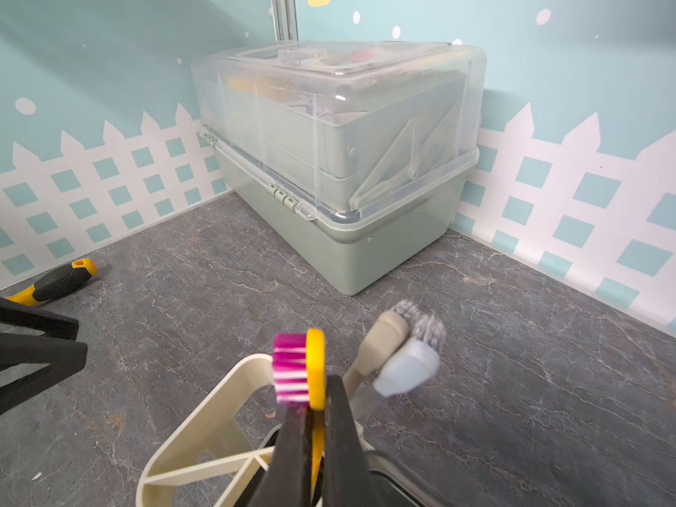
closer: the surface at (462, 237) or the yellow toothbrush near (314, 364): the yellow toothbrush near (314, 364)
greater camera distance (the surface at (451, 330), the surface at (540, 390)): the surface at (451, 330)
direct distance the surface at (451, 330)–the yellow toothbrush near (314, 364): 12.0 inches
